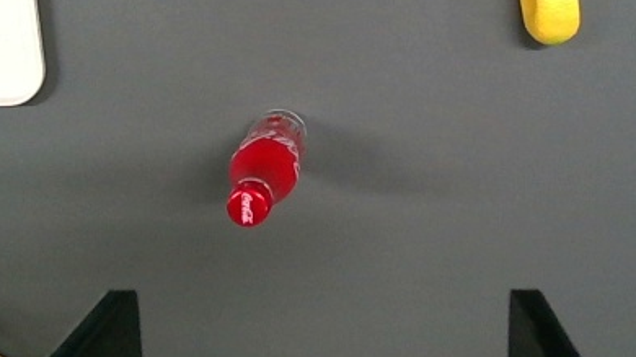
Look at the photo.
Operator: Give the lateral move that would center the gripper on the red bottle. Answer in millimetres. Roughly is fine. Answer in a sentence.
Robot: Measured left/right from the fingertips, the red bottle sits 59 mm to the left.
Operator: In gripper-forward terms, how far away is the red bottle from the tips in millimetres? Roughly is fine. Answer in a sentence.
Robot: Projected onto the approach axis, the distance from the fingertips to the red bottle comes to 293 mm.
